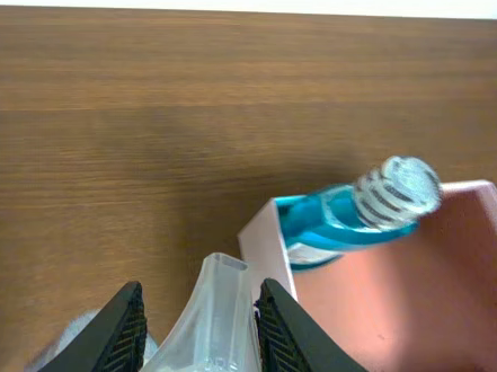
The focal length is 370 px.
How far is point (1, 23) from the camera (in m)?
0.406
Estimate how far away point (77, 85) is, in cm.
38.5
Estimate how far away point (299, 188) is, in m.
0.373
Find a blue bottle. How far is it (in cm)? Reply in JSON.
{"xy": [347, 218], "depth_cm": 20.7}
